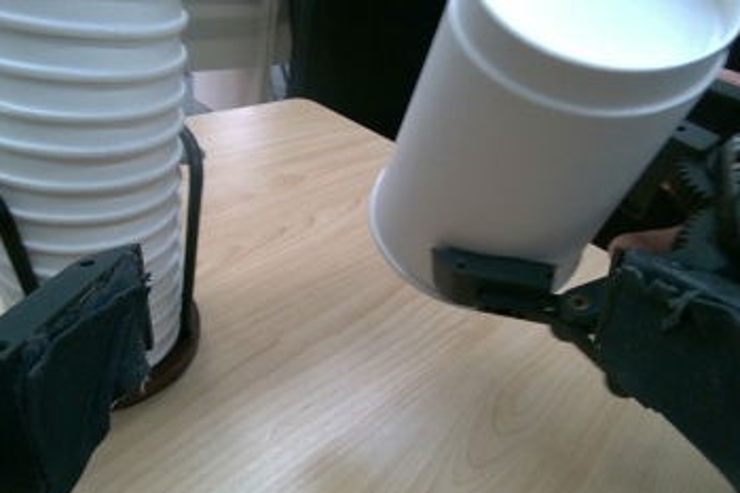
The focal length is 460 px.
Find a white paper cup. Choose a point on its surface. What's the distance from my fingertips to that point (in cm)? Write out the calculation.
Where the fingertips would meet: pixel (364, 284), depth ≈ 11.4 cm
White paper cup: pixel (550, 104), depth ≈ 11.5 cm
Forward = object depth - fingertip depth = 11.5 - 11.4 = 0.1 cm
Right of the fingertips ≈ 4.7 cm
Down from the fingertips ≈ -4.5 cm
Straight-line distance = sqrt(forward^2 + right^2 + down^2) = sqrt(0.1^2 + 4.7^2 + (-4.5)^2) = 6.5 cm
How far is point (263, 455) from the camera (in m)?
0.23
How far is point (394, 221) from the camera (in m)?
0.18
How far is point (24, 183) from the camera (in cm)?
16.4
